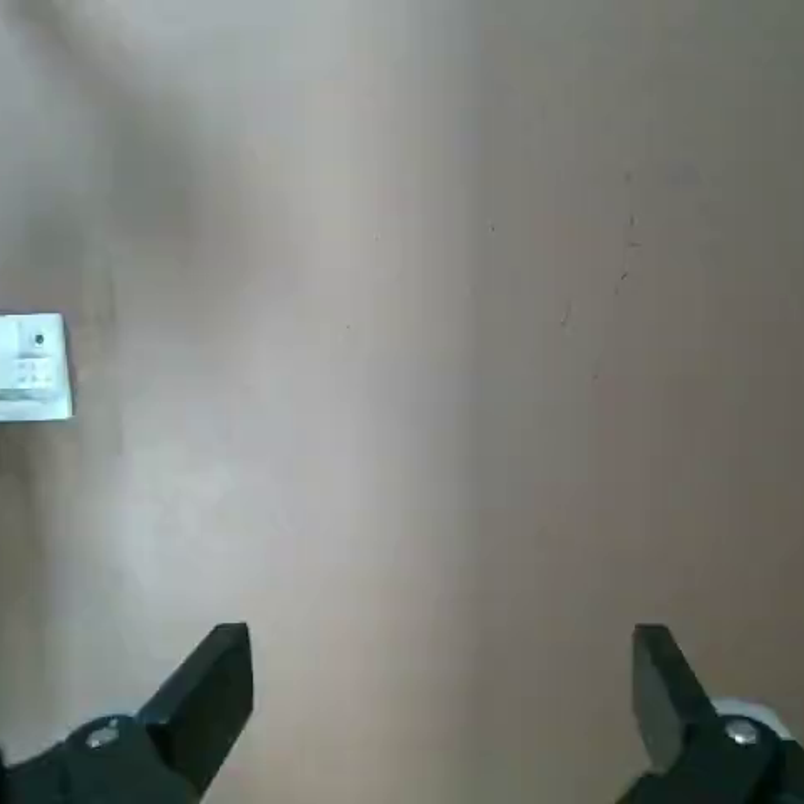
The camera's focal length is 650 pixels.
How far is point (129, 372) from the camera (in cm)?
61.4
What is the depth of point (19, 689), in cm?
66.4
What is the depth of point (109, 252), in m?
0.602
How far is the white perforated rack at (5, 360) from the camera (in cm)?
61.9
